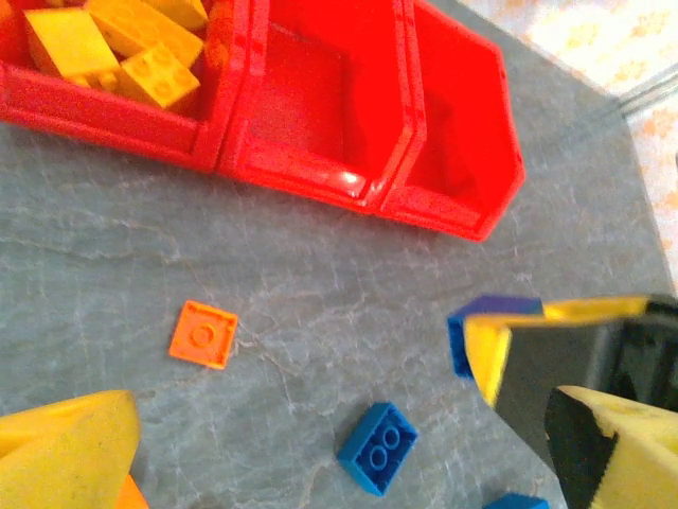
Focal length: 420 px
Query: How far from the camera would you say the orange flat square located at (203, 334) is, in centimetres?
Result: Approximately 24.5cm.
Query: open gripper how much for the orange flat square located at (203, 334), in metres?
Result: Approximately 0.034m.
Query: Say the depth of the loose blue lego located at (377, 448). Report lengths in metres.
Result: Approximately 0.267m.
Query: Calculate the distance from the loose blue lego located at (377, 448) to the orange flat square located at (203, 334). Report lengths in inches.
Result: Approximately 5.2in.
